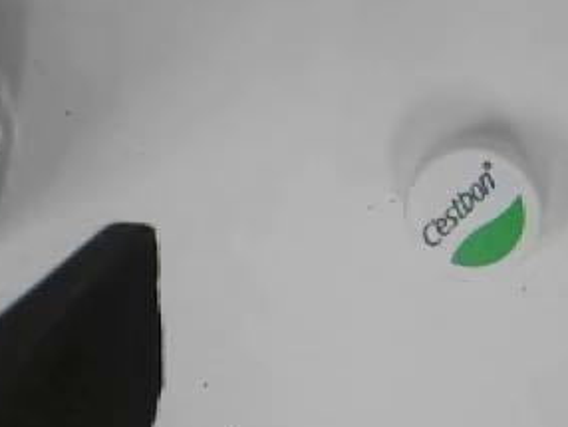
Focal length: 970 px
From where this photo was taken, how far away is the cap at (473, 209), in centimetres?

20.6cm

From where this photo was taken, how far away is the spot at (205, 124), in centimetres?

23.2cm

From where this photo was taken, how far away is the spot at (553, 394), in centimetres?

22.7cm

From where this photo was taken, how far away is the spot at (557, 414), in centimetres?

22.8cm

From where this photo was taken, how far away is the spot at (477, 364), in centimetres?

23.0cm

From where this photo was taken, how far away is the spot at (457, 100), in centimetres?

21.4cm

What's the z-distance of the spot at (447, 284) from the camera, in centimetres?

22.7cm

